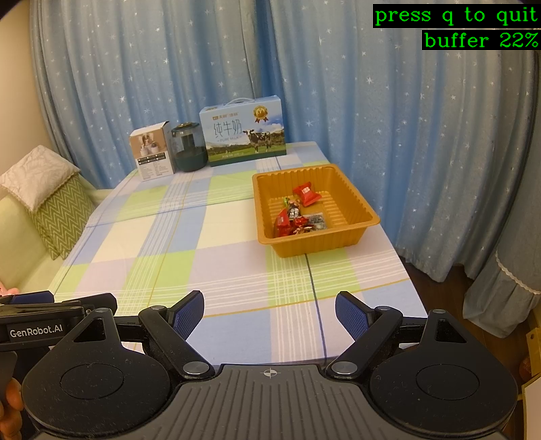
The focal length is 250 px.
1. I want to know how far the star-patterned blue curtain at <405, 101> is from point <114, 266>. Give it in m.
1.15
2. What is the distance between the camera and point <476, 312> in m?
0.94
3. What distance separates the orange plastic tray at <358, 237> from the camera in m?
0.45
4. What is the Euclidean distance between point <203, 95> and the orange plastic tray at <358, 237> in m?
0.94
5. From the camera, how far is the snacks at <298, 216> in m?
0.54
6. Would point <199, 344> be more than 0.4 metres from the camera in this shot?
nope
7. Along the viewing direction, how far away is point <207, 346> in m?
0.34
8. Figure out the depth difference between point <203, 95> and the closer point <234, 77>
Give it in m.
0.16
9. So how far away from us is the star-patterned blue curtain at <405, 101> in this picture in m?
0.83
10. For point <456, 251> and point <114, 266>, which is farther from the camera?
point <456, 251>
